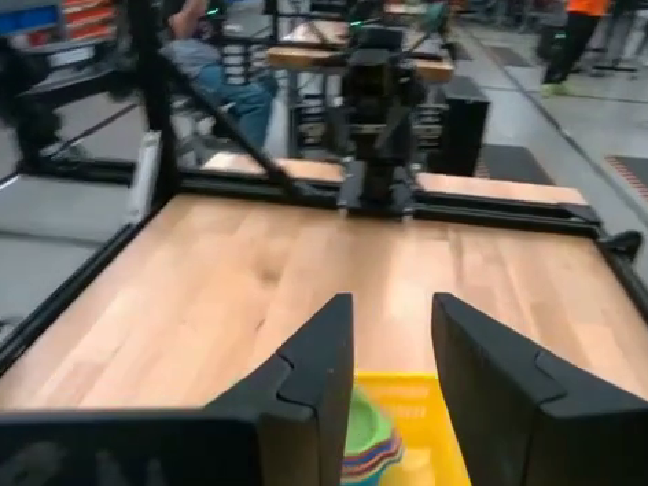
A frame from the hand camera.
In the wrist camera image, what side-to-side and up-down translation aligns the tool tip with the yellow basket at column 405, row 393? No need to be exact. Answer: 3cm right / 21cm down
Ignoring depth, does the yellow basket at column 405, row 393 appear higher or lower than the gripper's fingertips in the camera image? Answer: lower
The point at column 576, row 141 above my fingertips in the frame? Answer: yes
